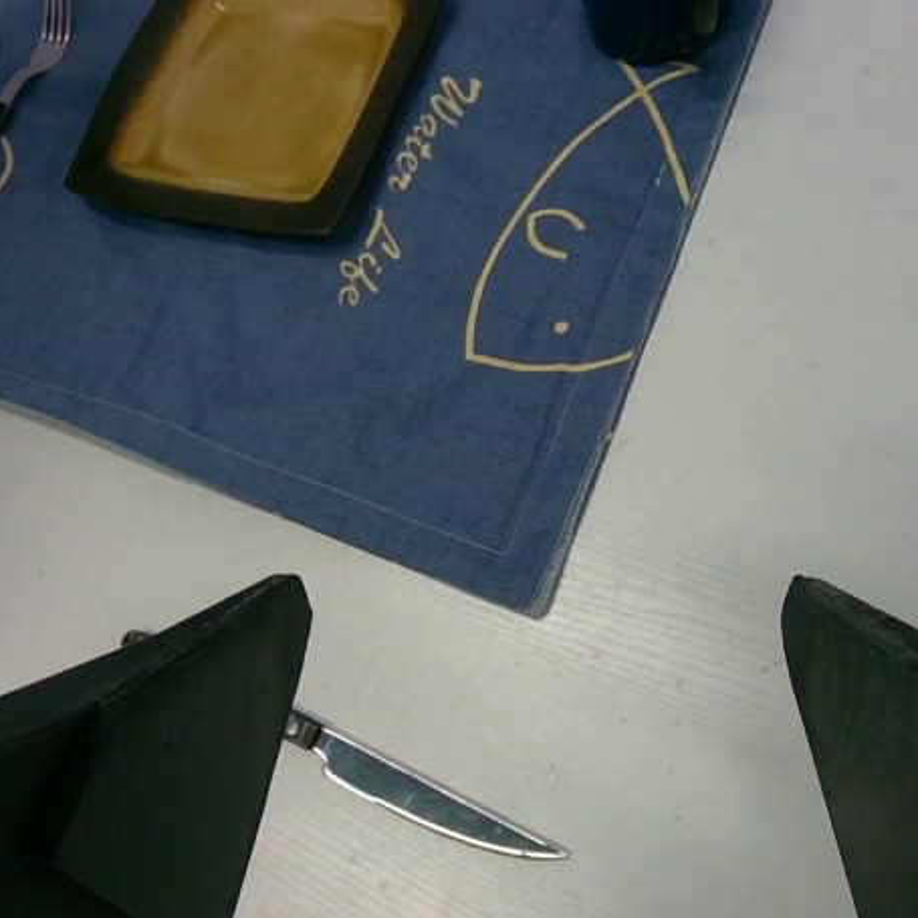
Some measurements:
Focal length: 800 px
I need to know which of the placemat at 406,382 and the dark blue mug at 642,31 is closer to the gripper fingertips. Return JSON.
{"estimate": "placemat"}

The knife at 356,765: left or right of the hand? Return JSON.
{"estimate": "left"}

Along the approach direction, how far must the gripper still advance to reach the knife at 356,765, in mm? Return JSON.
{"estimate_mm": 50}

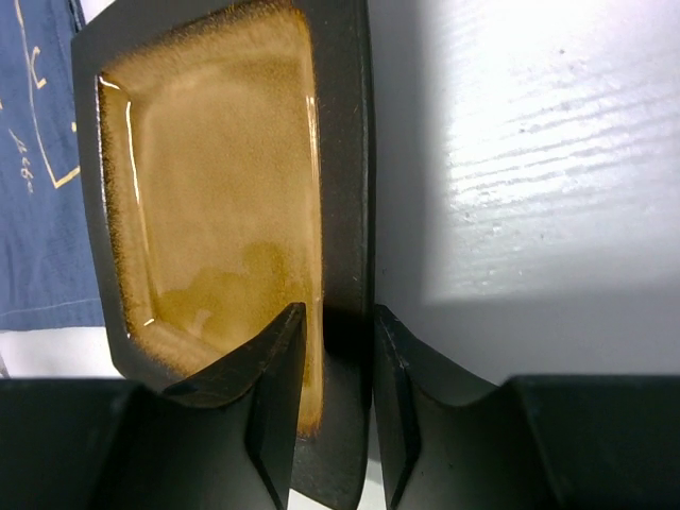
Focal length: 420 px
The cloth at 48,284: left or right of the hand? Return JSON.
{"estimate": "left"}

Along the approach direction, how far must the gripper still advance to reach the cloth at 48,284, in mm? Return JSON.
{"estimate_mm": 124}

